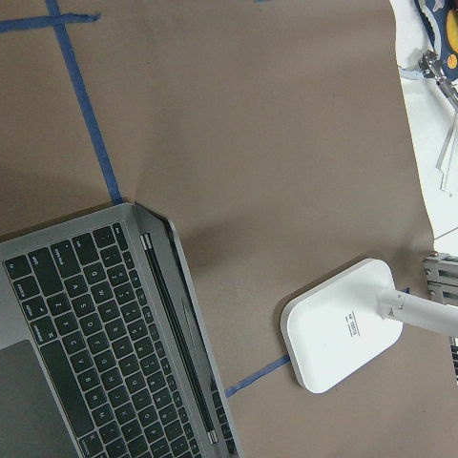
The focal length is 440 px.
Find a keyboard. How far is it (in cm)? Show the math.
Position in the image: (77, 286)
Edge pixels: (52, 378), (159, 337)
Size in the image = √((159 − 52)² + (378 − 337)²) = 115 px
Real size ≈ 10.1 cm
Depth = focal length × real size ÷ size in the image = 440 × 10.1 ÷ 115 = 38.6 cm
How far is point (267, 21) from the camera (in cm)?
48.9
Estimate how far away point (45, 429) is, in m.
0.39
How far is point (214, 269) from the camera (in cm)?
47.4
